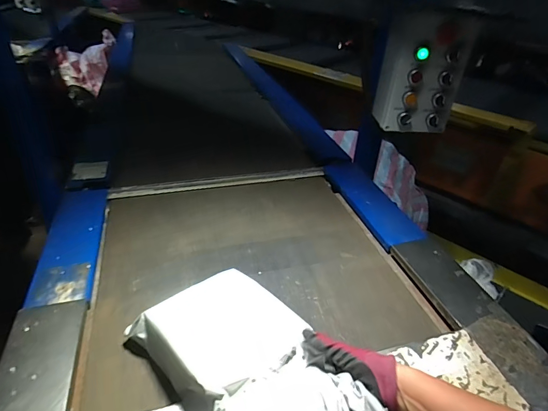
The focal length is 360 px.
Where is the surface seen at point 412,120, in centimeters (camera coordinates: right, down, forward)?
(31.0, -19.2, 80.3)

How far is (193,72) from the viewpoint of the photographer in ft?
7.284

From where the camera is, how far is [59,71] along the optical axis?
2294 mm

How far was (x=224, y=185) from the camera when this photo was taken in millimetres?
1065

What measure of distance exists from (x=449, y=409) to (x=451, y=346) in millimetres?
231

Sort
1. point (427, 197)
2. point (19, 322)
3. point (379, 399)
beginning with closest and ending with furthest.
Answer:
point (379, 399) < point (19, 322) < point (427, 197)

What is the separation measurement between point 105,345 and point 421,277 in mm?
603

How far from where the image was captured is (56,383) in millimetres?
526

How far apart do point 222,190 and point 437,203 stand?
4.473 ft

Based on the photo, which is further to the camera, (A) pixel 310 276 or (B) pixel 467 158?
(B) pixel 467 158

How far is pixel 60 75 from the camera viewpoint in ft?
7.503

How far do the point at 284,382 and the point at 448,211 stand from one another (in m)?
1.712

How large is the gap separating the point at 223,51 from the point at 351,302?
232.3 cm

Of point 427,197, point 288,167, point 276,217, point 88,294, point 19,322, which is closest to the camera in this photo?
point 19,322

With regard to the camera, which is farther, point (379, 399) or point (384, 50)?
point (384, 50)

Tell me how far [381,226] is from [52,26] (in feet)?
8.350

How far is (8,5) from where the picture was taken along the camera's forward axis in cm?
220.5

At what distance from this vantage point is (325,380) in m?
0.470

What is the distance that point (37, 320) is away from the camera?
614 millimetres

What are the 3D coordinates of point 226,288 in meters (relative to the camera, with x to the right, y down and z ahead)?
(-0.080, 0.141, 0.614)

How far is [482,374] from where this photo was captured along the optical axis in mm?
559

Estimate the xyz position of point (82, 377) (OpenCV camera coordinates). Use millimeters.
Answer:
(-302, 271, 574)

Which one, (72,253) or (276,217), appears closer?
(72,253)
